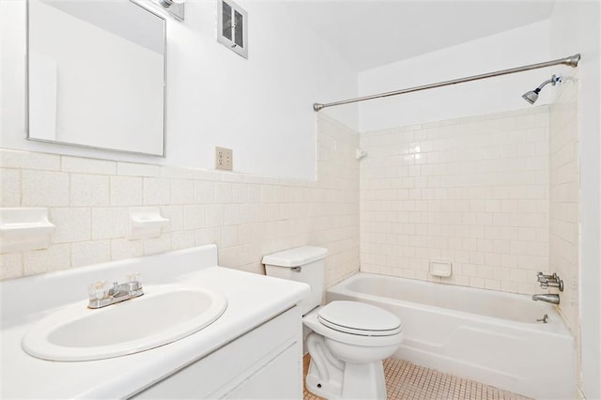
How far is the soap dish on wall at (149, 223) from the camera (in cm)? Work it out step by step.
Endpoints: (129, 223), (169, 223)
Real size: about 14.6 cm
Apparent size = 169 - 129 = 40 px
Focal length: about 280 px
Distance = focal length * real size / apparent size = 280 * 14.6 / 40 = 102.2 cm
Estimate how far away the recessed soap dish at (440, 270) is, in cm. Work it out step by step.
Endpoints: (429, 269), (452, 269)
Real size: about 19.6 cm
Apparent size = 452 - 429 = 23 px
Distance = focal length * real size / apparent size = 280 * 19.6 / 23 = 238.6 cm
